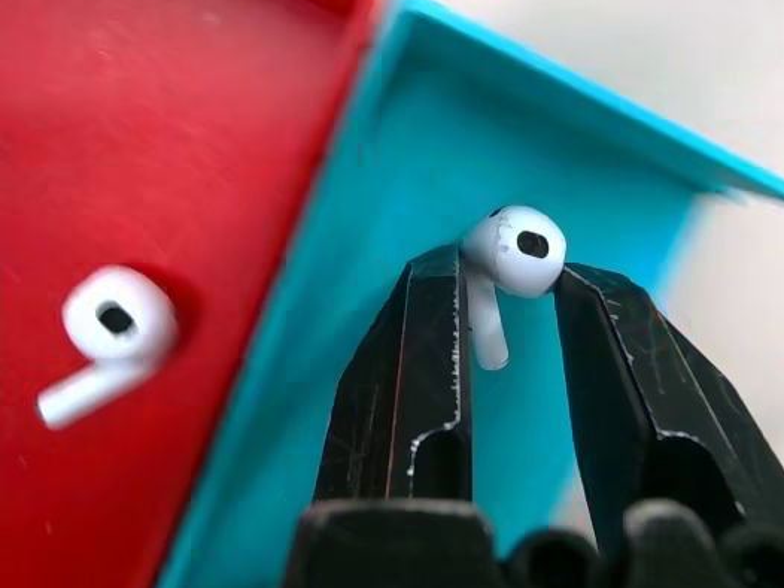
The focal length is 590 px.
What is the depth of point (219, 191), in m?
0.100
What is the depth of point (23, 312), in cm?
9.8
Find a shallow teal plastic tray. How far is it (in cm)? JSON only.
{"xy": [465, 126], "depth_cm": 10.5}
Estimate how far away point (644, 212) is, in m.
0.117
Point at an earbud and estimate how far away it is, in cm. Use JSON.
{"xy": [117, 314], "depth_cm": 9.2}
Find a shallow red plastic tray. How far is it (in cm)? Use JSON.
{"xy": [184, 44], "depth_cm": 9.6}
